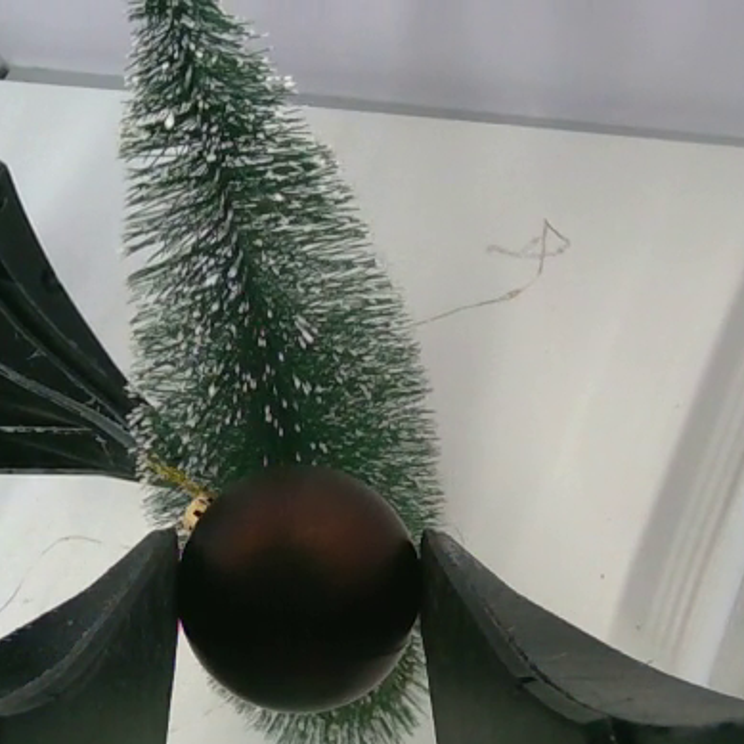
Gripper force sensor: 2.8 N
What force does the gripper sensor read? 2.8 N
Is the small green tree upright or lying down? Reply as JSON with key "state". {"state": "lying down"}
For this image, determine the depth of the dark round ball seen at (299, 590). about 5 inches
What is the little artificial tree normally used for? Christmas decoration
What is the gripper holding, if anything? The gripper is holding a dark, round ball-shaped ornament.
